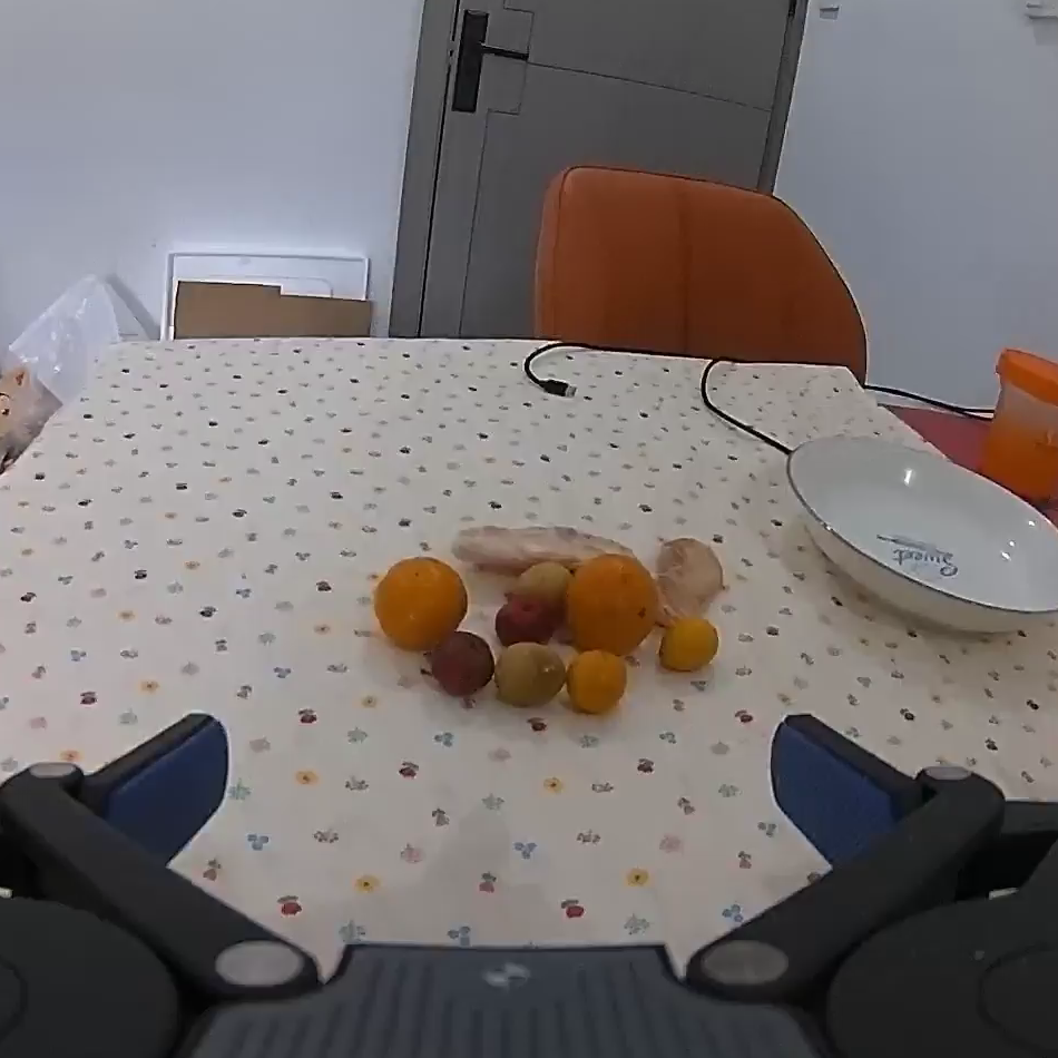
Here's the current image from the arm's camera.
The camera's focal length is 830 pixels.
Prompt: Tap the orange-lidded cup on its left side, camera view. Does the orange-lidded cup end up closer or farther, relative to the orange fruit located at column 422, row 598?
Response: farther

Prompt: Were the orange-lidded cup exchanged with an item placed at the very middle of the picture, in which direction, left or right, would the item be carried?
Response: right

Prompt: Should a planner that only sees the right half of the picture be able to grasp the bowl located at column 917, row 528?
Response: yes

